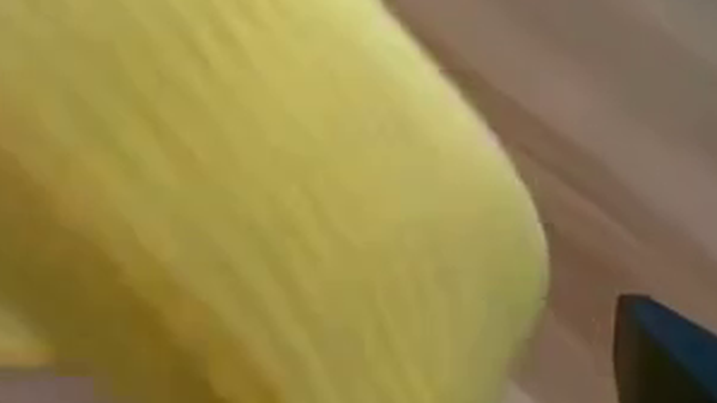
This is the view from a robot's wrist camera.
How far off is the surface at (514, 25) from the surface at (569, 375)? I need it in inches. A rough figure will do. About 3 inches.
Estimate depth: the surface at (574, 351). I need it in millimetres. About 178 millimetres.
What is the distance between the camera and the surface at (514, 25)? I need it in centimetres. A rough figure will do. About 19 centimetres.
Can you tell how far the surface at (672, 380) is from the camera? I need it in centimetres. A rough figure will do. About 8 centimetres.
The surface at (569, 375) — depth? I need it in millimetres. About 178 millimetres.
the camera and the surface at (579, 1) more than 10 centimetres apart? Yes.
